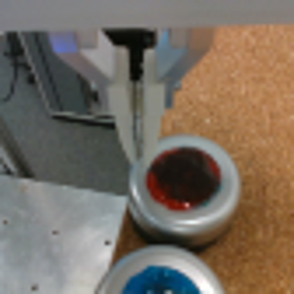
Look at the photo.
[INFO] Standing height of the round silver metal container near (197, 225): 0.040 m
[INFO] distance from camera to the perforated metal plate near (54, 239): 0.688 m
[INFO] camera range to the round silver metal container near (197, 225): 0.201 m
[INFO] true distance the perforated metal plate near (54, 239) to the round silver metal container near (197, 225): 0.544 m
